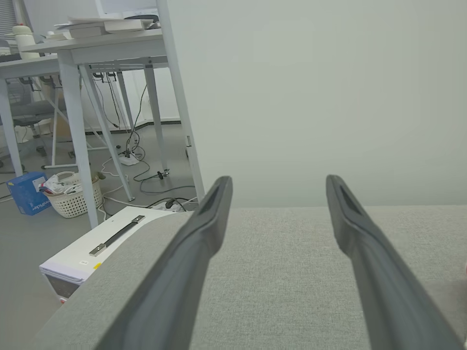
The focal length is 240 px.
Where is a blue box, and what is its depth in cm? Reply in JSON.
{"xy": [32, 202], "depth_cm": 125.2}
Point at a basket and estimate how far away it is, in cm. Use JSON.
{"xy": [67, 203], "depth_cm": 116.4}
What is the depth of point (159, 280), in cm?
6.2
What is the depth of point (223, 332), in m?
0.255
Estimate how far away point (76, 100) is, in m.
0.858
